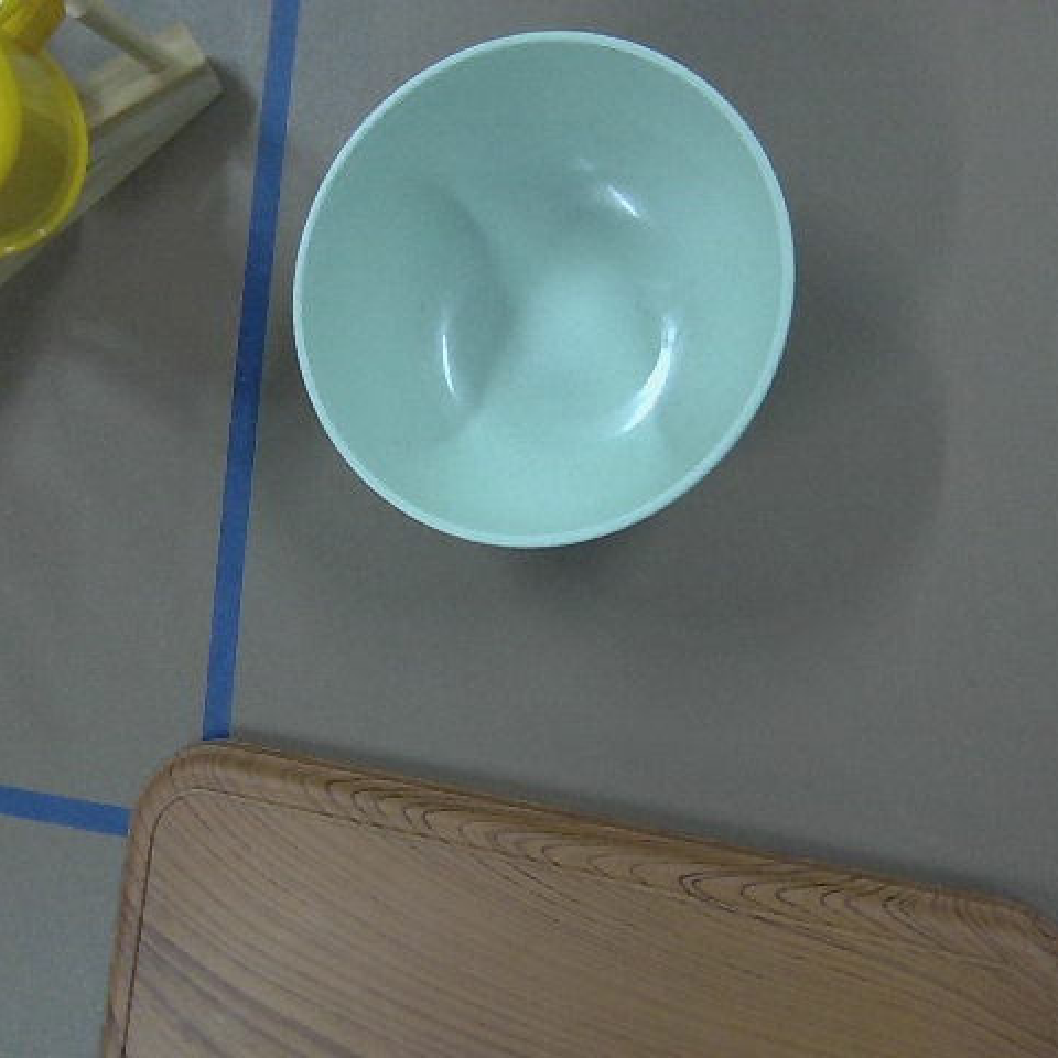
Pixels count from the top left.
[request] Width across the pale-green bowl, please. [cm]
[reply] around 13.4 centimeters
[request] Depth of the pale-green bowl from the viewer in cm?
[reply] around 32.0 centimeters
